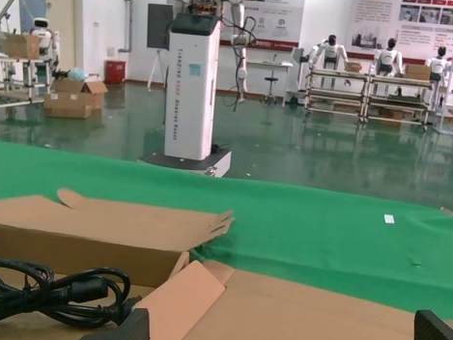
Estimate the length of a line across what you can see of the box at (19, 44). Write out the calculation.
Physical size ≈ 28.5 cm
Opposite edges: (19, 58), (20, 35)
Size in pixels = √((20 - 19)² + (58 - 35)²) = 23 px
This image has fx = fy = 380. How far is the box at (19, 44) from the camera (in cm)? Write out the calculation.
Distance = focal length · physical size / size in pixels = 380 · 28.5 / 23 = 470.9 cm
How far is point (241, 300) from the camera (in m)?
0.42
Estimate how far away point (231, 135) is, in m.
4.48
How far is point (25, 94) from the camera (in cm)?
497.1
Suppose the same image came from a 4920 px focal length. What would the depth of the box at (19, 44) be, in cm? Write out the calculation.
Distance = focal length · physical size / size in pixels = 4920 · 28.5 / 23 = 6096.5 cm
